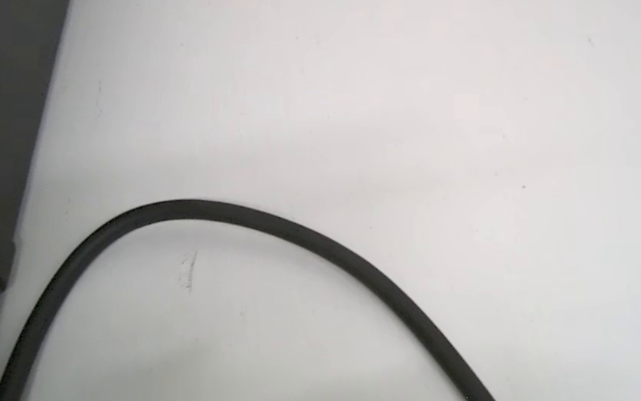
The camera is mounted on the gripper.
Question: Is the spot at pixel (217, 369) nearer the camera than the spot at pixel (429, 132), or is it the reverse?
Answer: The spot at pixel (217, 369)

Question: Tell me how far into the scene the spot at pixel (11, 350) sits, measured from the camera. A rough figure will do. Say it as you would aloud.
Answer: Seven inches

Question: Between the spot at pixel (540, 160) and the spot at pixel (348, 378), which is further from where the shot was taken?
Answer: The spot at pixel (540, 160)

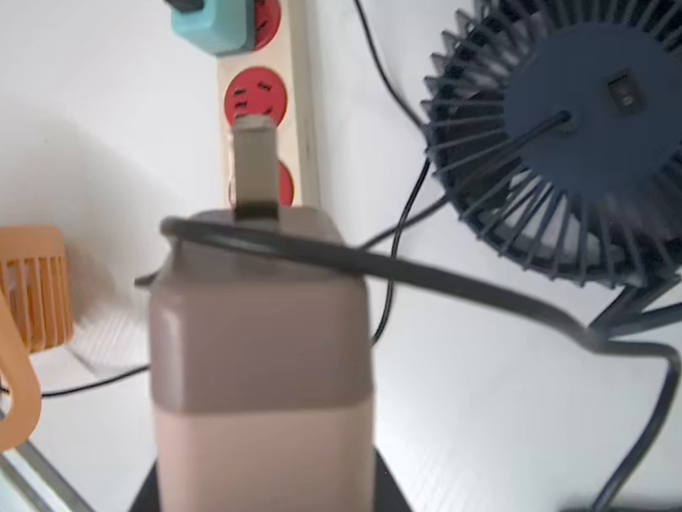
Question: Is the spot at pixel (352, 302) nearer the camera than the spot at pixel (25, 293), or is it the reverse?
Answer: The spot at pixel (352, 302)

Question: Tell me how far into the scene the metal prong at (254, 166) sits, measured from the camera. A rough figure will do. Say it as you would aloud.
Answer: Three inches

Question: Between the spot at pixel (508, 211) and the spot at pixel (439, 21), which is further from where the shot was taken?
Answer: The spot at pixel (439, 21)

